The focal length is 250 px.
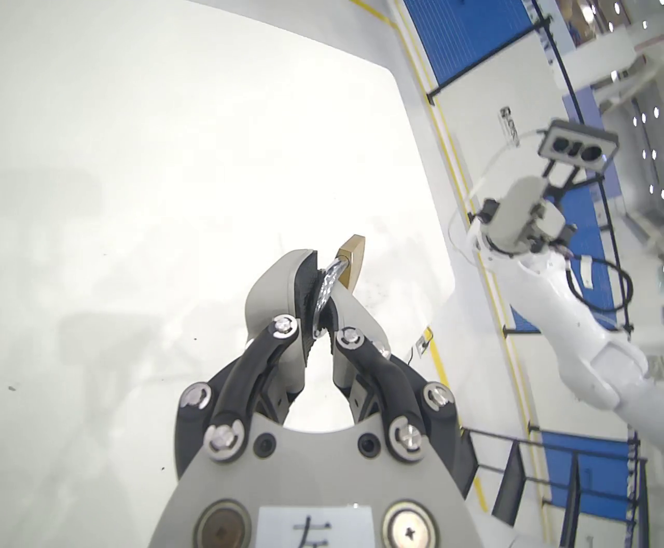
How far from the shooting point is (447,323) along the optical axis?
2205 millimetres

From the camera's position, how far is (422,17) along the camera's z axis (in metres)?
2.34

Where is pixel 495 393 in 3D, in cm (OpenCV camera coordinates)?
(195.7, 134.5, 271.7)

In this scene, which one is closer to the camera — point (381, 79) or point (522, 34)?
point (381, 79)

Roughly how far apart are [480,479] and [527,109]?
11.674ft

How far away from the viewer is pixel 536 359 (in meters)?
2.96

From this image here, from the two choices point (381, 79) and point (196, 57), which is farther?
point (381, 79)

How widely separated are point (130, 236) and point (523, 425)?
15.620 ft

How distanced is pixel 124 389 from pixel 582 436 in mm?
4734

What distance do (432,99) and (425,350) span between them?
8.712 feet

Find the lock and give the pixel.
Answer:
[352, 258]

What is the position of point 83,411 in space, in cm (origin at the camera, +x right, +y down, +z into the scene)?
(-18.2, 10.5, 17.5)

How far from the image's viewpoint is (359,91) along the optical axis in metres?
0.48

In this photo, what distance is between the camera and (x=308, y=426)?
0.31 m

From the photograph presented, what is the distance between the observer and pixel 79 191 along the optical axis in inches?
7.44

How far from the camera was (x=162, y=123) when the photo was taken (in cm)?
23.7

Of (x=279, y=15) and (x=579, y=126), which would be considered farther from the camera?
(x=279, y=15)

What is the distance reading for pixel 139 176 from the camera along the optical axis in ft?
0.72
